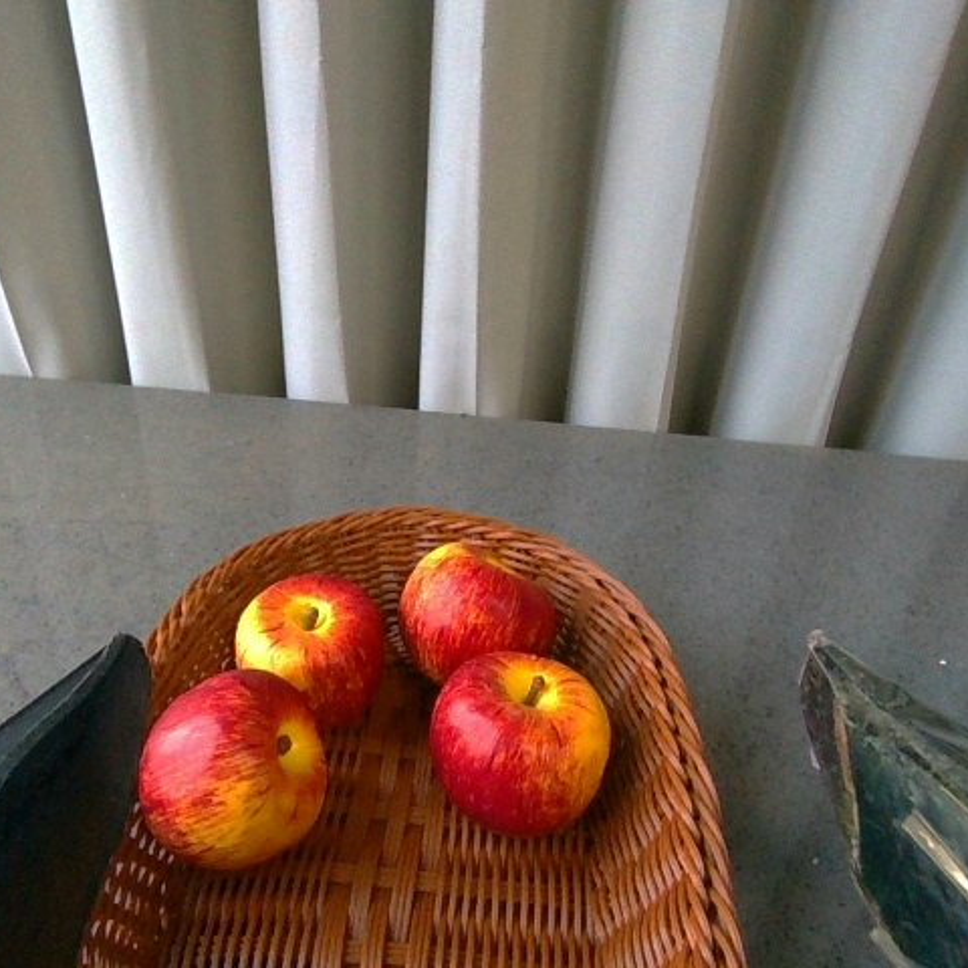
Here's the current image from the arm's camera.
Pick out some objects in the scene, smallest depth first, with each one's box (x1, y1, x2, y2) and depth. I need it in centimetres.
red apple: [139, 670, 327, 869], 28.3 cm
red apple: [430, 651, 611, 837], 30.4 cm
brown wicker basket: [79, 506, 744, 968], 32.2 cm
red apple: [236, 573, 385, 728], 36.4 cm
red apple: [399, 542, 557, 684], 36.4 cm

